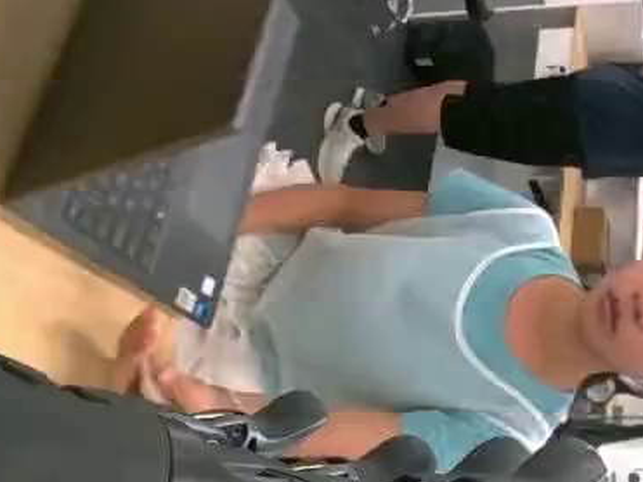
Q: Which is nearest the camera out of point x=565, y=375 and point x=203, y=134?
A: point x=203, y=134 B: point x=565, y=375
A: A
Q: Which is nearest the camera out of point x=208, y=49 and the seated person at x=454, y=325?
A: point x=208, y=49 B: the seated person at x=454, y=325
A: A
Q: Which is nearest the camera out of point x=264, y=340 and point x=179, y=127?
A: point x=179, y=127 B: point x=264, y=340
A: A
Q: Which is nearest the camera out of point x=236, y=106 and point x=527, y=302?
A: point x=527, y=302 B: point x=236, y=106
A: B
Q: Between the seated person at x=454, y=325 and point x=565, y=375, what's the distance?
A: 7.2cm B: 14.7cm
A: B
